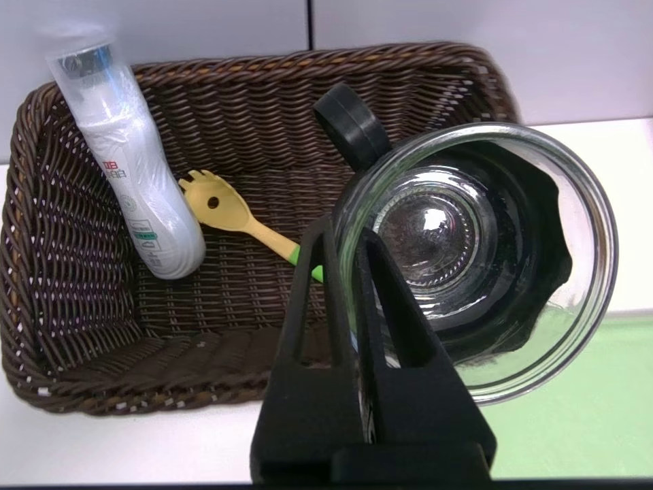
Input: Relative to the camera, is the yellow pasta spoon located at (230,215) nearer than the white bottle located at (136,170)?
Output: nope
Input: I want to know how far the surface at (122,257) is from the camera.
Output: approximately 32.4 centimetres
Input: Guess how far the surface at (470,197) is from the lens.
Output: approximately 14.1 centimetres
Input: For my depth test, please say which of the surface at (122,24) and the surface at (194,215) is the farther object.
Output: the surface at (194,215)
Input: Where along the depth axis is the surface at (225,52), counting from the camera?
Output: approximately 26.6 centimetres
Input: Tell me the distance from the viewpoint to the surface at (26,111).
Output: approximately 26.9 centimetres
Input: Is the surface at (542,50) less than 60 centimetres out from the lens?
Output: yep
